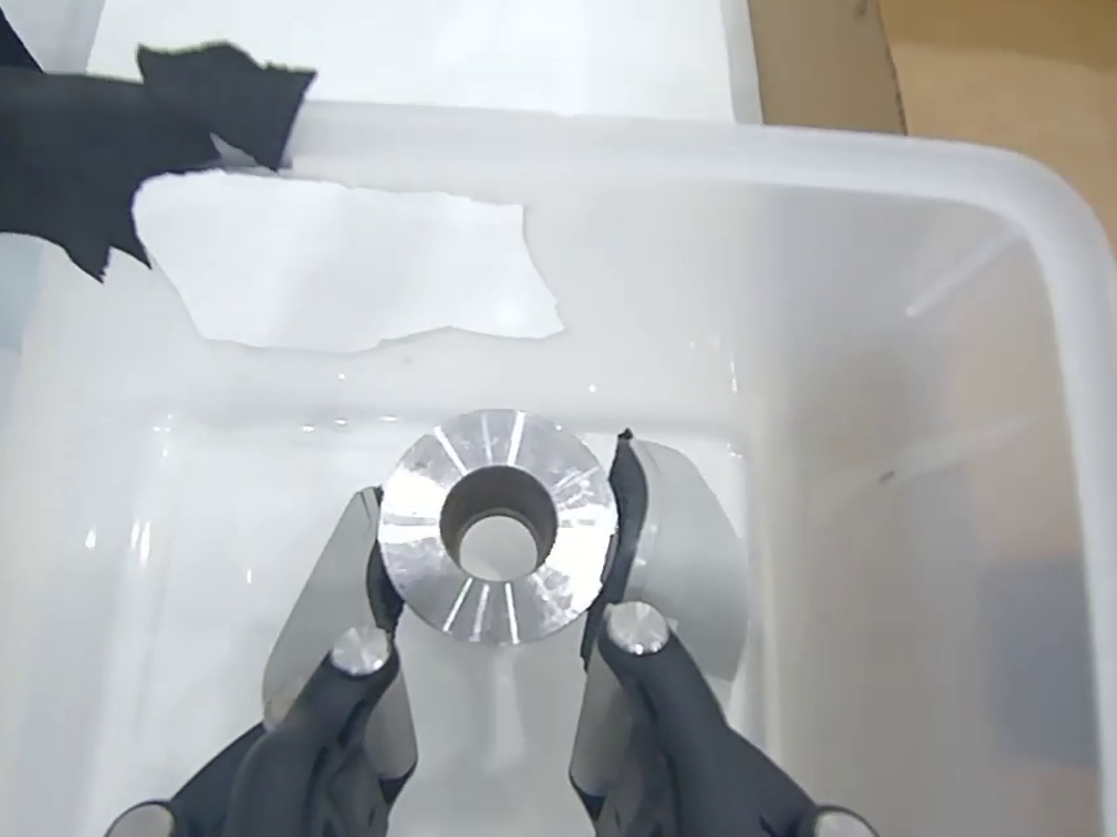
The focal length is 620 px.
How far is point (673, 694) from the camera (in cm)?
8.1
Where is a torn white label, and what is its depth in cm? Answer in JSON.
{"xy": [359, 268], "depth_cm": 10.9}
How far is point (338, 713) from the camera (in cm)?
8.1
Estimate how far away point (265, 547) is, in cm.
17.0
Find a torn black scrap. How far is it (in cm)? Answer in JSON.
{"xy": [61, 139], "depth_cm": 8.5}
